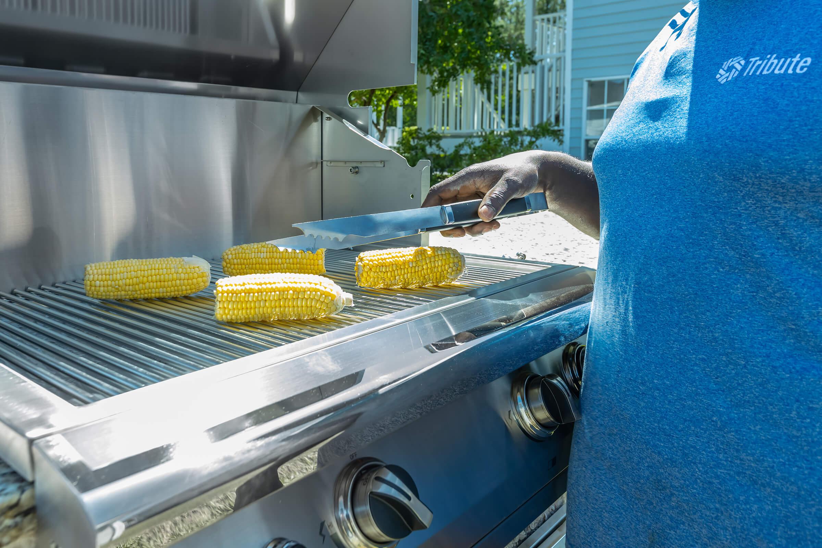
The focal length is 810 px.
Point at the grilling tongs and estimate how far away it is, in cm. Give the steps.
Pixel: (399, 224)
Edge pixels: (269, 241), (545, 202)
Apparent span = √((545 - 269)² + (241 - 202)²) = 279 px
Actual span ≈ 32.6 cm
Depth = focal length · actual span / apparent span = 810 · 32.6 / 279 = 94.6 cm
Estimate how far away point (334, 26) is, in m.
1.35
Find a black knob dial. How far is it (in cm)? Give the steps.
Pixel: (543, 404)
Edge pixels: (511, 390), (576, 419)
Apparent span = √((576 - 511)² + (419 - 390)²) = 71 px
Actual span ≈ 7.3 cm
Depth = focal length · actual span / apparent span = 810 · 7.3 / 71 = 83.3 cm
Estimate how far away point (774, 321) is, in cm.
68.7
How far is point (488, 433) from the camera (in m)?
0.80
